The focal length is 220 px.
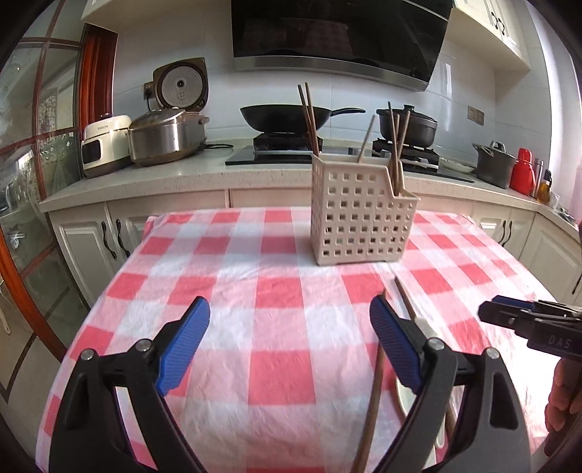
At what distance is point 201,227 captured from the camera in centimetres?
42.6

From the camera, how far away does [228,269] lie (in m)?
0.308

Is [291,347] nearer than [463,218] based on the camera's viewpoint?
Yes

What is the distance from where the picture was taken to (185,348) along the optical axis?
8.0 cm

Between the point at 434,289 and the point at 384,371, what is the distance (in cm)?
16.2

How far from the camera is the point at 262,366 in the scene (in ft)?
0.593

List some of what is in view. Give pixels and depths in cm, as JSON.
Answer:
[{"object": "perforated cream basket", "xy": [358, 215], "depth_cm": 28.1}, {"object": "worktop", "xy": [276, 298], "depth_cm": 26.0}]

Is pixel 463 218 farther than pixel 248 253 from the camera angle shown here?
Yes

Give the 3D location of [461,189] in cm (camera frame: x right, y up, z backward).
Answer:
(48.7, 14.4, -49.2)

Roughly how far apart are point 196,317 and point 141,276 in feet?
0.841

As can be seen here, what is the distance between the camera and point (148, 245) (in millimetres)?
362

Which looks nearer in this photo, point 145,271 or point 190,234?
point 145,271

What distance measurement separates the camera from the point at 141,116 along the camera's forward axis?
0.559 meters

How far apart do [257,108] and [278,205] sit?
1.043ft

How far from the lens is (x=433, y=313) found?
228 mm

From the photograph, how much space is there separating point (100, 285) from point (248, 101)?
98.8 centimetres

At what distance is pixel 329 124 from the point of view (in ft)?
3.098

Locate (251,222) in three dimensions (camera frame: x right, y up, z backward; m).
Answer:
(-0.078, 0.035, -0.448)
